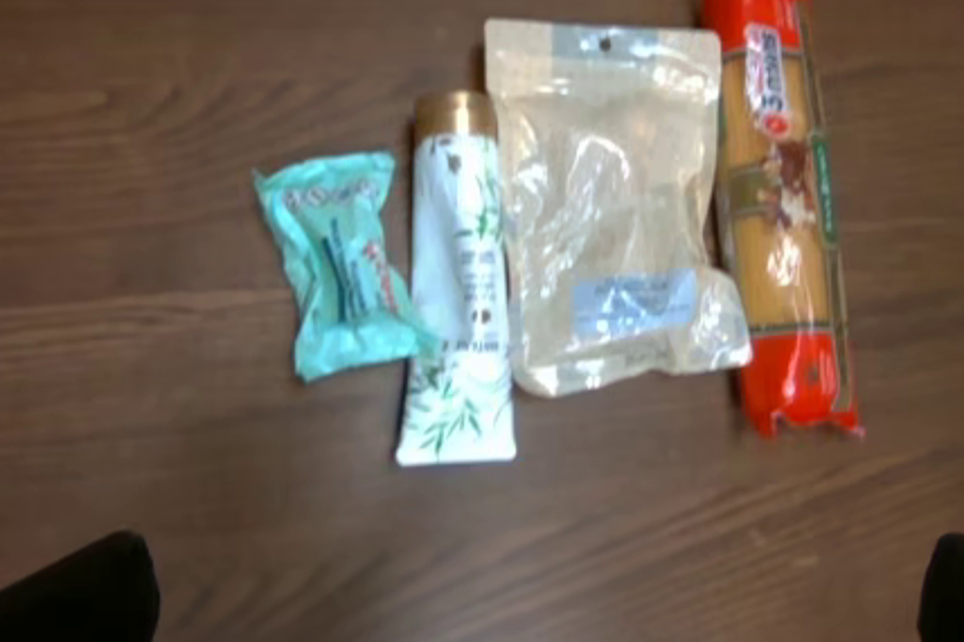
Query: The long packet seen at 773,176 or the teal packet seen at 323,199 — which is the hand nearer to?
A. the long packet B. the teal packet
Result: B. the teal packet
